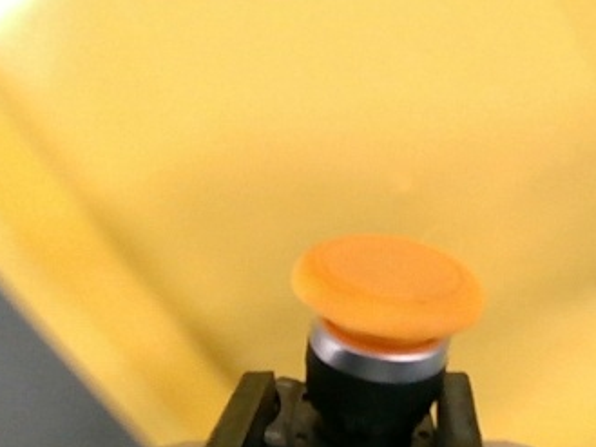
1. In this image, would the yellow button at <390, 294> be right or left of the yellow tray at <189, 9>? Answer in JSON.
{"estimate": "right"}
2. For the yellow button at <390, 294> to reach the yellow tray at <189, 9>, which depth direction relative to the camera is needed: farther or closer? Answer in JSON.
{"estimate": "farther"}
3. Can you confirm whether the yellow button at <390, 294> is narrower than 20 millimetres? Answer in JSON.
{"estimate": false}
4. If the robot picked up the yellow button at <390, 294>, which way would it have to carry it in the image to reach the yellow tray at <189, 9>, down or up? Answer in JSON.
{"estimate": "up"}
